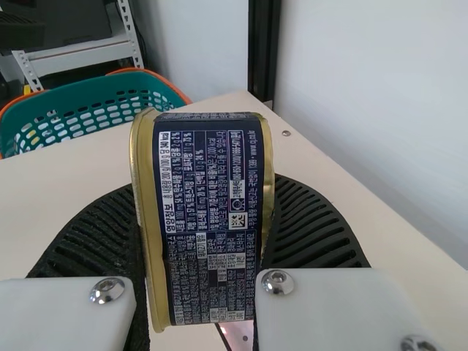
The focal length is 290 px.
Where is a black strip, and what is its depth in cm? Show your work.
Pixel: (259, 71)
Edge pixels: (248, 49), (277, 51)
Span in pixels = sqrt((277 - 248)^2 + (51 - 49)^2) = 29 px
True span ≈ 4.9 cm
Depth = focal length * true span / span in pixels = 290 * 4.9 / 29 = 49.0 cm
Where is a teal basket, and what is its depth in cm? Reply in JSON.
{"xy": [70, 111], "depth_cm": 67.0}
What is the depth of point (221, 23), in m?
0.584
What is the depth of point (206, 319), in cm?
10.6
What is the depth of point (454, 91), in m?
0.286
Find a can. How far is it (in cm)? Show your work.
Pixel: (202, 172)
Edge pixels: (138, 221), (272, 212)
Span in pixels = sqrt((272 - 138)^2 + (221 - 212)^2) = 134 px
True span ≈ 4.4 cm
Depth = focal length * true span / span in pixels = 290 * 4.4 / 134 = 9.5 cm
